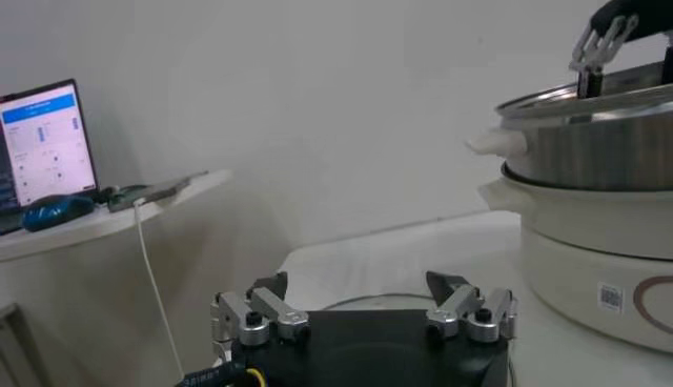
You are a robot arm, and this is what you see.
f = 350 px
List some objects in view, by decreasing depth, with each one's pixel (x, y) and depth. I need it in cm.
laptop: [45, 149], 70.1 cm
blue computer mouse: [48, 211], 43.7 cm
stainless steel steamer pot: [620, 139], 24.7 cm

